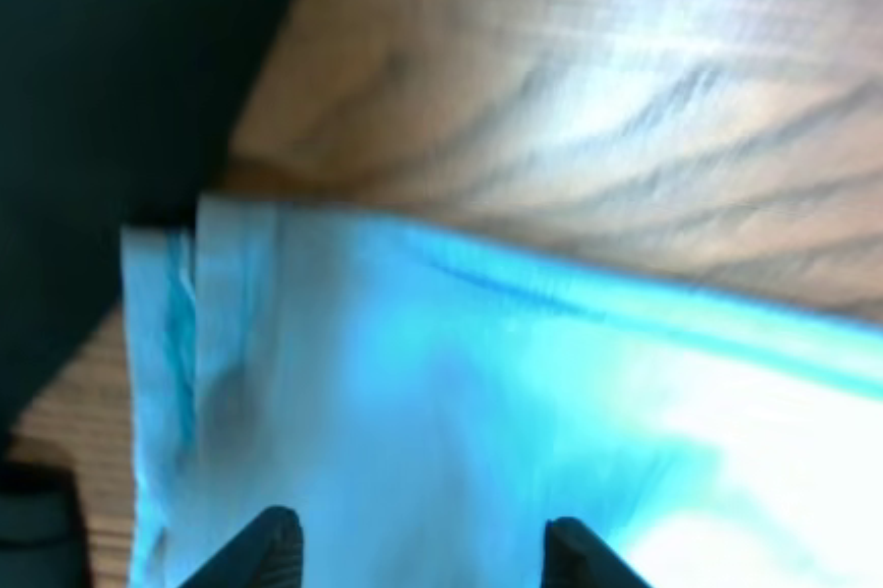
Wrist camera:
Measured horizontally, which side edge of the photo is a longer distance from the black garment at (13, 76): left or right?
right
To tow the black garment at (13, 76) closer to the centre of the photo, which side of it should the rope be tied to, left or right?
right
